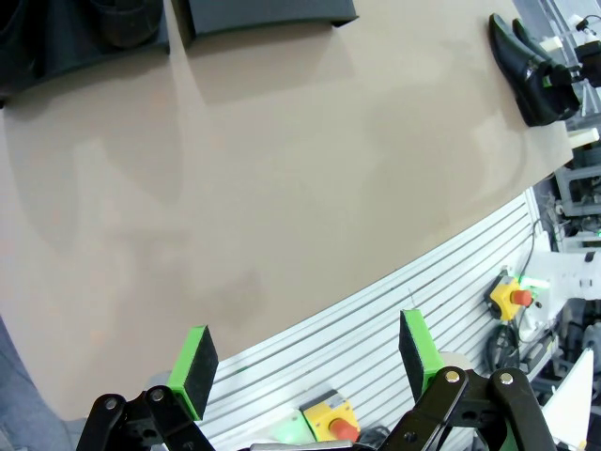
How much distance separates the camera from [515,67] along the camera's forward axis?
554 millimetres

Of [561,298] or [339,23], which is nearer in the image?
[339,23]

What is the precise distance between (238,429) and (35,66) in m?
0.593

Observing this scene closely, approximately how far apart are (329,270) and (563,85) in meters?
0.620

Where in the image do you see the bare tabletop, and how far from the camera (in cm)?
(282, 169), 40.4 cm

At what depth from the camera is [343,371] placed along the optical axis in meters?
0.581

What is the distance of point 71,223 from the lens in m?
0.314

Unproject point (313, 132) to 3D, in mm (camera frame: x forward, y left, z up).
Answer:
(420, -14, 125)

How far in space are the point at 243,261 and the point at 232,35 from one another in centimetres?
28.8

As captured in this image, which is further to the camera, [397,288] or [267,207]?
[397,288]

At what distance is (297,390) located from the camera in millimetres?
549

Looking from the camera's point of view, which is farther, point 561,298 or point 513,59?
point 561,298

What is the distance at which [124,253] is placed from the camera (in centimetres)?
33.6

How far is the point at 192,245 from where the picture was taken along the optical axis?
36.4 centimetres

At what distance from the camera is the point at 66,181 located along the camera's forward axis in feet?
1.022

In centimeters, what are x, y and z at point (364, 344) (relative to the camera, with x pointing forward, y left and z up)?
(59.8, -11.6, -20.8)

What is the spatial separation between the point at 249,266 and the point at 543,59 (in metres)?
0.699

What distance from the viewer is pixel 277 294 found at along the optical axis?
397 millimetres
